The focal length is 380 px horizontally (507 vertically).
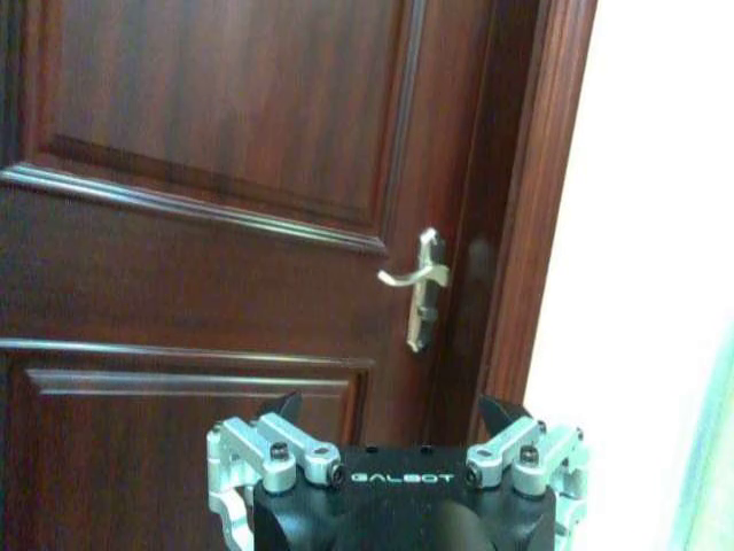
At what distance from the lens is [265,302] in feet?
1.57

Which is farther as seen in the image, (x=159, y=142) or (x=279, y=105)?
(x=279, y=105)

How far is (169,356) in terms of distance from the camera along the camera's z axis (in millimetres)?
443

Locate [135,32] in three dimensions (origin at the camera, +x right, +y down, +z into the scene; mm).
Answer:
(-245, -193, 388)

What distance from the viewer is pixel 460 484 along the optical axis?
0.405ft

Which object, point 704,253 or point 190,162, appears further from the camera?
point 704,253

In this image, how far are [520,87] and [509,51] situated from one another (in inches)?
1.94

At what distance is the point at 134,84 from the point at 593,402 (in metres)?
0.74

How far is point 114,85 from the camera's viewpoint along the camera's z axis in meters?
0.39

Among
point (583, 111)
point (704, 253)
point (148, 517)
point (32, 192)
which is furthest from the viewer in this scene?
point (704, 253)

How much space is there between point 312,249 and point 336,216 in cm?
4.7

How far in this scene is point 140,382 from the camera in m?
0.43

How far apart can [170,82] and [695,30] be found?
0.77 metres

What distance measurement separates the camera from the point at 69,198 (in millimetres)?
385

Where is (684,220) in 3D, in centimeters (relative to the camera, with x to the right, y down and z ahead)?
(55.4, -7.7, 65.4)

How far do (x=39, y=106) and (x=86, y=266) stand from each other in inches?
4.87

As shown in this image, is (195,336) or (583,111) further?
(583,111)

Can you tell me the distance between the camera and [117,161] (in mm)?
398

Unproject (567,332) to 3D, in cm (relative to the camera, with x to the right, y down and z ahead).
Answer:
(30.5, 6.2, 57.6)

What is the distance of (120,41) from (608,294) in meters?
0.71

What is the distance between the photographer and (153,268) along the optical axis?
1.391 feet

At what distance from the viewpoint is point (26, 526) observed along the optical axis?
41.4 cm

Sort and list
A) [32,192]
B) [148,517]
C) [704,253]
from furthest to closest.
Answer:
[704,253] → [148,517] → [32,192]
